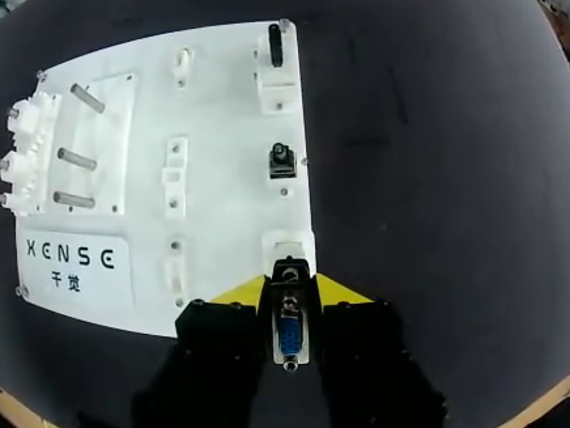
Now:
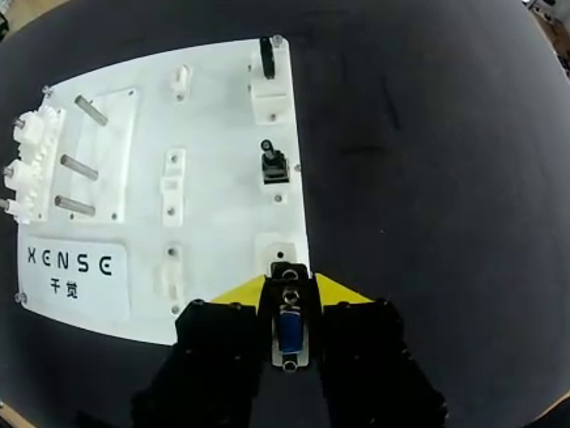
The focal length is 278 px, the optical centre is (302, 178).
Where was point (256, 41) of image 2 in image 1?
[263, 25]
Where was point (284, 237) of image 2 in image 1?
[290, 235]
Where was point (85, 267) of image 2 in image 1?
[86, 260]
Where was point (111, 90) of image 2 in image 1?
[108, 75]
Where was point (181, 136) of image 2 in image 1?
[182, 125]
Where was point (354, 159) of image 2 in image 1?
[360, 151]
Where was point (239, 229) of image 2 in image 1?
[244, 222]
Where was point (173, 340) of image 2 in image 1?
[175, 336]
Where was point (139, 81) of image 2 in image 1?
[137, 65]
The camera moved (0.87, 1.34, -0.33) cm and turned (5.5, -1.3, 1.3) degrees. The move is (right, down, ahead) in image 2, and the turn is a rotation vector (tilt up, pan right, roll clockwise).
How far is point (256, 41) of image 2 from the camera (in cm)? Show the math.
Match in image 1: (263, 25)
Lens distortion: too large to triangulate
Depth ≈ 23.1 cm
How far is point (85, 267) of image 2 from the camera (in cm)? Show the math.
Match in image 1: (86, 260)
Lens distortion: too large to triangulate
Depth ≈ 16.5 cm
